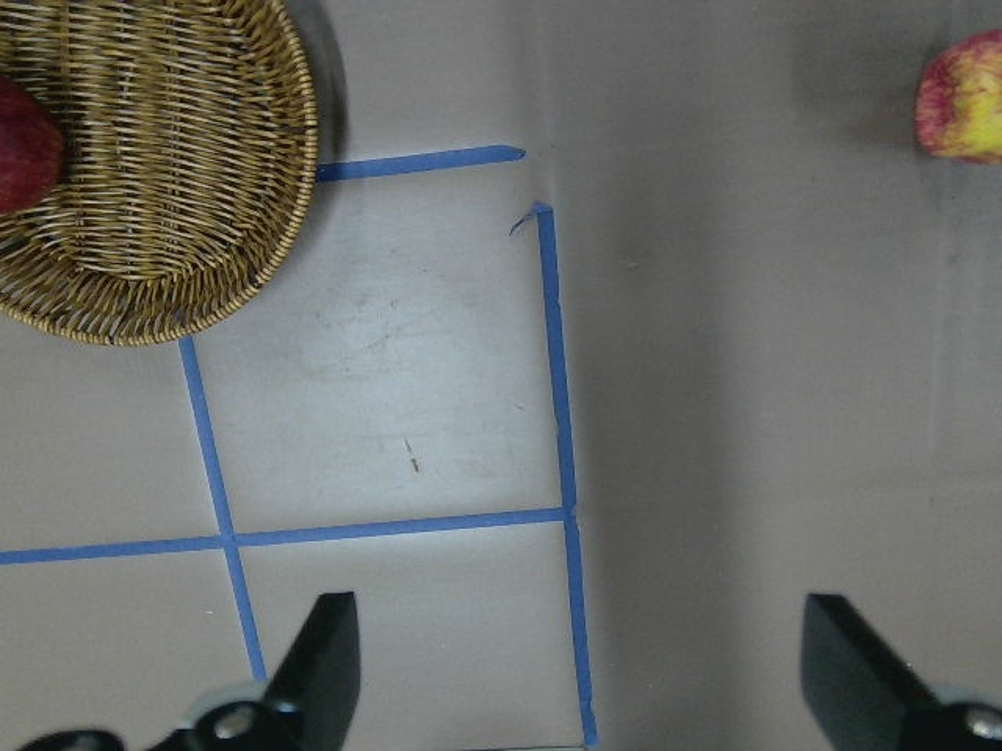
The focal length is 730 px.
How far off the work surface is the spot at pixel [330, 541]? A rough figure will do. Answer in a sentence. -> Its height is 0 centimeters.
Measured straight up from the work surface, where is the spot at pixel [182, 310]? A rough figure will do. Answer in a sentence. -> It's 3 centimeters up.
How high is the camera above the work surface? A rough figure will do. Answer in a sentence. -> The camera is at 45 centimeters.
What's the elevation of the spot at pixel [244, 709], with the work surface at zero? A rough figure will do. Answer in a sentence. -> It's 37 centimeters up.
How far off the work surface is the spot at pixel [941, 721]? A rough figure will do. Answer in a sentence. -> It's 37 centimeters up.
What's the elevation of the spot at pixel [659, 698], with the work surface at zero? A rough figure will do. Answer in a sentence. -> Its height is 0 centimeters.
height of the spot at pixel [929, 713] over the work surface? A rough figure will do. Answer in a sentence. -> Its height is 37 centimeters.
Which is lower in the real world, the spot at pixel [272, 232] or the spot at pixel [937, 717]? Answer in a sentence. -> It's the spot at pixel [272, 232].
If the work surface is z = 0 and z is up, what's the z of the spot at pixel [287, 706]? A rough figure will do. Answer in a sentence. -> Its height is 37 centimeters.
